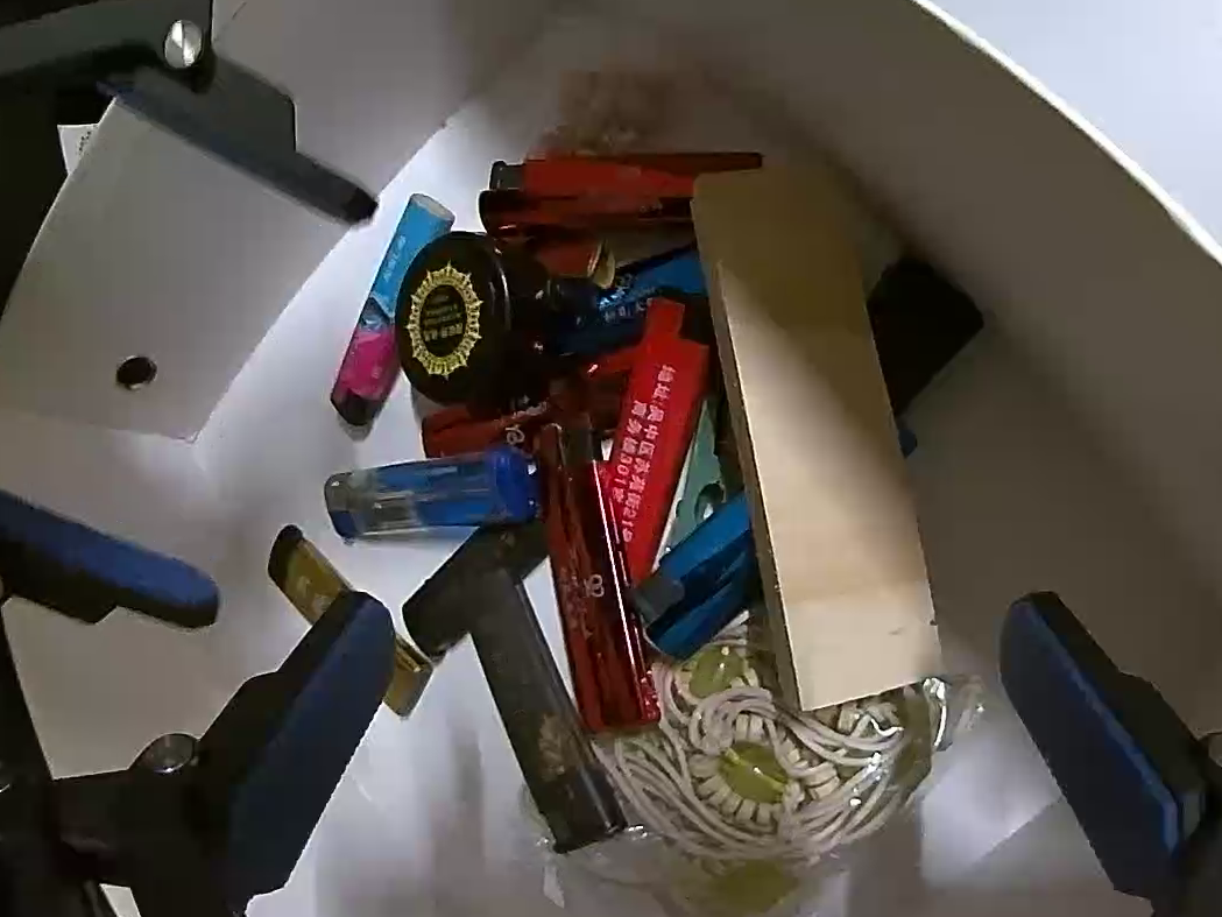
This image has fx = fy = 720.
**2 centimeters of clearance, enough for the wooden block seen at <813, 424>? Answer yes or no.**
no

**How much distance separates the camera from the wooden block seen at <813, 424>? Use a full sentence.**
The camera sees the wooden block seen at <813, 424> at a depth of 15.2 centimeters.

